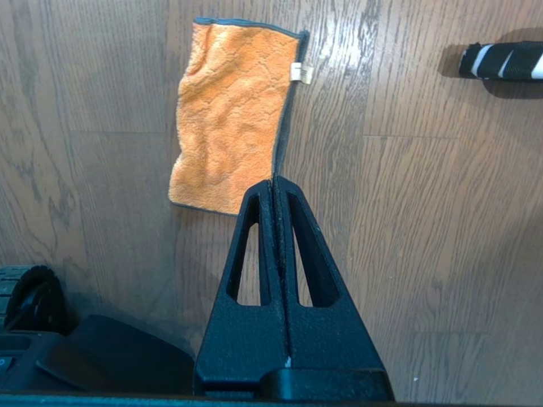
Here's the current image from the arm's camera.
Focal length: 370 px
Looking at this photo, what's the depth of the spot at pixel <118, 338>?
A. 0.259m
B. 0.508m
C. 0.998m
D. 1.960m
B

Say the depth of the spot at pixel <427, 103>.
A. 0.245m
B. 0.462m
B

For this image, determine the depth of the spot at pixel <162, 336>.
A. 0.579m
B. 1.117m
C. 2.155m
A

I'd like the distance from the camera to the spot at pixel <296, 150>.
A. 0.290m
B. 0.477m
B

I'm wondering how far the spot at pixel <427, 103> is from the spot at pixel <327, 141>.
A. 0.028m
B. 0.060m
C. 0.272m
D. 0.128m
D

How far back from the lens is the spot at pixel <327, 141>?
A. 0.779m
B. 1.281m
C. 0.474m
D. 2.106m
C

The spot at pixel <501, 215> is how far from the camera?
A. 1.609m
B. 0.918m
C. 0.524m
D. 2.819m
C

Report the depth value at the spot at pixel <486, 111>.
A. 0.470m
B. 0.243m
A

